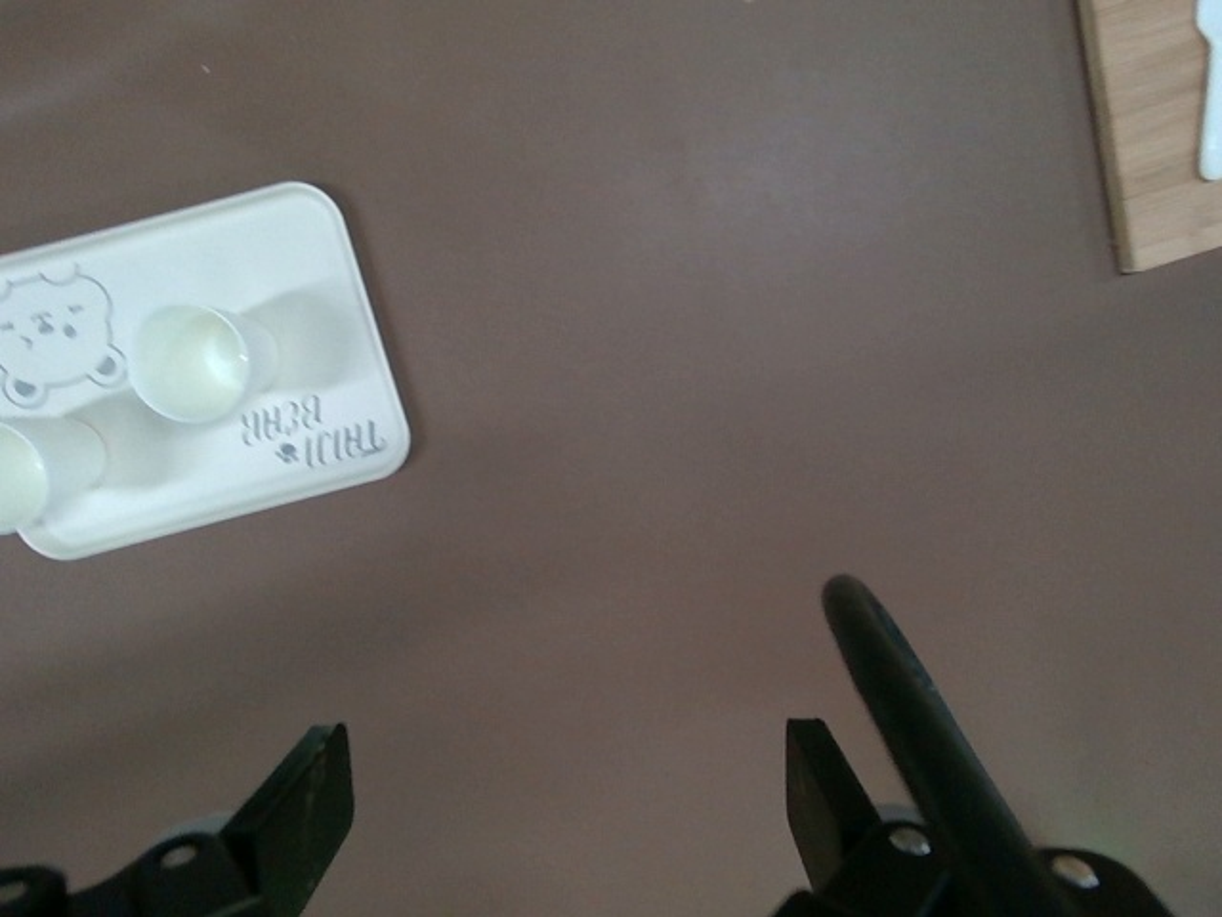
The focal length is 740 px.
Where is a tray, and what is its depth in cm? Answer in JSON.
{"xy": [230, 239], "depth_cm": 53.3}
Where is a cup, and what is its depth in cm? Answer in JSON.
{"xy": [199, 365], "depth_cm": 52.3}
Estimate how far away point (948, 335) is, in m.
0.57
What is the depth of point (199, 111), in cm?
51.7
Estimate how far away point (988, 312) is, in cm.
56.6
